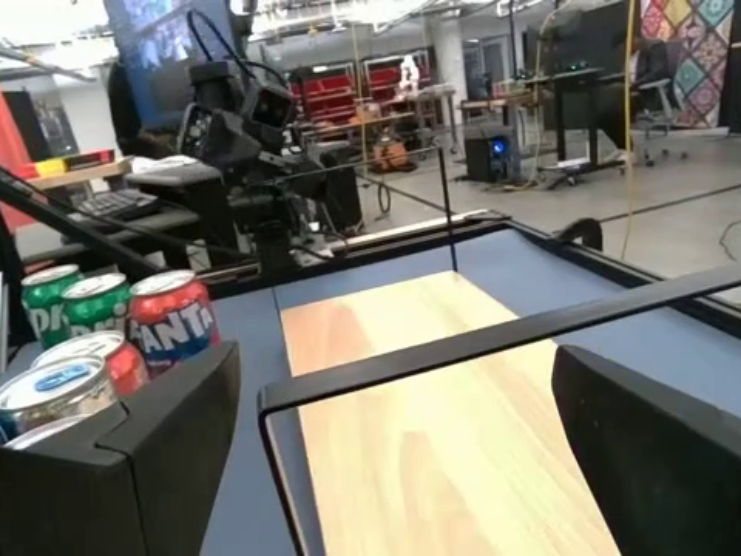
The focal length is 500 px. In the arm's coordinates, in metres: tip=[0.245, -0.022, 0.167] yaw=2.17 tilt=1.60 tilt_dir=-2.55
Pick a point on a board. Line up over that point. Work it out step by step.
Board: at (450, 403)
Going straight down, the gripper lands at: (412, 370)
Error right in the picture ≈ 0.020 m
Error up in the picture ≈ 0.163 m (as if seen from straight overhead; perspective puts the point's pixel below the landing spot)
Picture right, in the arm's axes = (cos(yaw), sin(yaw)) = (cos(2.17), sin(2.17)) = (-0.564, 0.826)
Picture up, in the arm's axes = (-sin(yaw), cos(yaw)) = (-0.826, -0.564)
Move = error right × picture right + error up × picture up = 0.020 × (-0.564, 0.826) + 0.163 × (-0.826, -0.564) = (-0.146, -0.075) m
New position = tip + move = (0.245, -0.022) + (-0.146, -0.075) = (0.099, -0.097) m
Distance to move = √((-0.146)² + (-0.075)²) = 0.164 m
Lined up before the move (within 0.02 m)? 0.164 ≥ 0.02, so no
